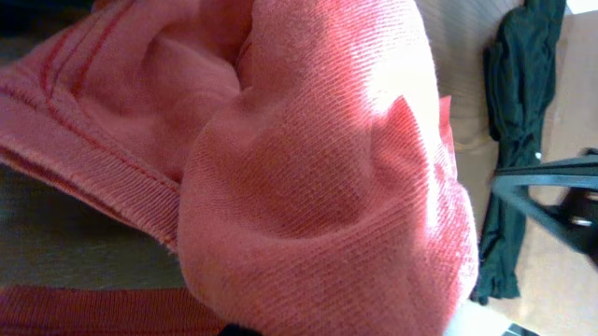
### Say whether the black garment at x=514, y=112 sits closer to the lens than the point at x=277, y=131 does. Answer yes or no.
no

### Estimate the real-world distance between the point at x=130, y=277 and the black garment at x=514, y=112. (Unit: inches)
approx. 22.5 in

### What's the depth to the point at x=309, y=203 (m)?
approx. 0.084 m

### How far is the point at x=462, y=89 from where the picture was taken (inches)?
approx. 16.2 in

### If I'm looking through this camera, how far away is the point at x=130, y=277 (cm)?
approx. 17.3 cm

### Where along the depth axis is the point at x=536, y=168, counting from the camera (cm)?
approx. 23.2 cm

